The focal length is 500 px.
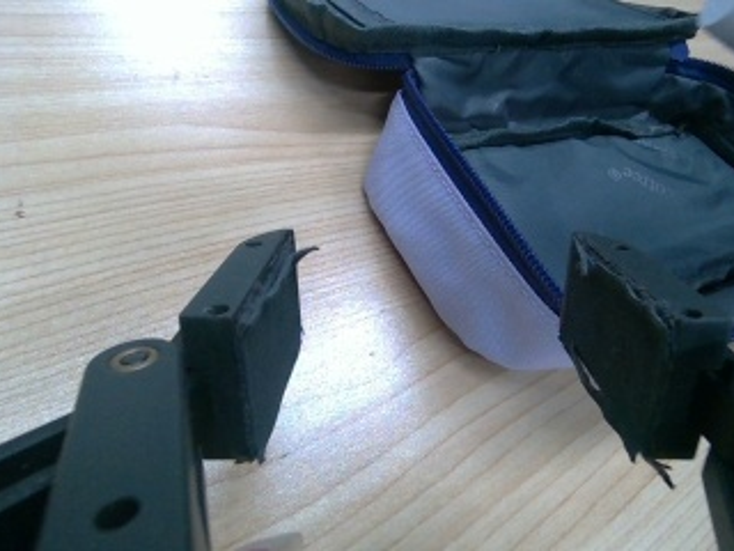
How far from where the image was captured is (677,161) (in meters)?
0.24

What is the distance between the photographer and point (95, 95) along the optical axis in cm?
18.1

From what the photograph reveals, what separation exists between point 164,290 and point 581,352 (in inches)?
4.51

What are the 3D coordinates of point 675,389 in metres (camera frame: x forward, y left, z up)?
(0.073, -0.048, -0.018)

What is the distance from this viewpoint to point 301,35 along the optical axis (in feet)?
0.66

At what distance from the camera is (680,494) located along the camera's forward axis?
0.505 feet

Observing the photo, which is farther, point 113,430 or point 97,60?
point 97,60

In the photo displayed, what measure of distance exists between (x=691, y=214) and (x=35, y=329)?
0.26 metres

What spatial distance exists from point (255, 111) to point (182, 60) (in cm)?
3.7

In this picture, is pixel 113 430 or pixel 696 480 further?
pixel 696 480

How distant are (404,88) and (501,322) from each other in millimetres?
91

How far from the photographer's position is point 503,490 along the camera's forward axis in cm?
14.1

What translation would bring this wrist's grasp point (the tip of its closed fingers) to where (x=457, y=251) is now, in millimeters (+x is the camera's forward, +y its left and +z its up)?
(40, -15, 3)

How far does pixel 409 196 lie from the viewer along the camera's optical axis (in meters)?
0.16

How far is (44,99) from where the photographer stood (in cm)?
17.4

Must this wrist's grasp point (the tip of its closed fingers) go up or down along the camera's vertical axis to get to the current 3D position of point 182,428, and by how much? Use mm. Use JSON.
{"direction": "down", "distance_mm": 23}

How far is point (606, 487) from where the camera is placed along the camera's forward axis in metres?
0.15

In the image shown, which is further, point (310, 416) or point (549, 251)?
point (549, 251)

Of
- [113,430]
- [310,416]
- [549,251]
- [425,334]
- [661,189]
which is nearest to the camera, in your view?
[113,430]

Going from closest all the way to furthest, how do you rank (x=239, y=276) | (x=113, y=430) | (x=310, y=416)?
(x=113, y=430) → (x=239, y=276) → (x=310, y=416)

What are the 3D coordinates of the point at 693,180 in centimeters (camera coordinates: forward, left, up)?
(23.8, -16.4, 4.8)

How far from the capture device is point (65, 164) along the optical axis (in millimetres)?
163

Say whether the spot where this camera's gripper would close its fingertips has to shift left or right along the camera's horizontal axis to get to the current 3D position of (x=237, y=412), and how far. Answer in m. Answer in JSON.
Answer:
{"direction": "left", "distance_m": 0.032}

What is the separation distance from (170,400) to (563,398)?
0.443 ft

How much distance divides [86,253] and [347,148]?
10.0 centimetres

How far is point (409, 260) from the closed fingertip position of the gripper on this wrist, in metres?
0.06

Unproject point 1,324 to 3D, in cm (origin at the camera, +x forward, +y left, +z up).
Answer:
(13.3, 9.3, -1.3)
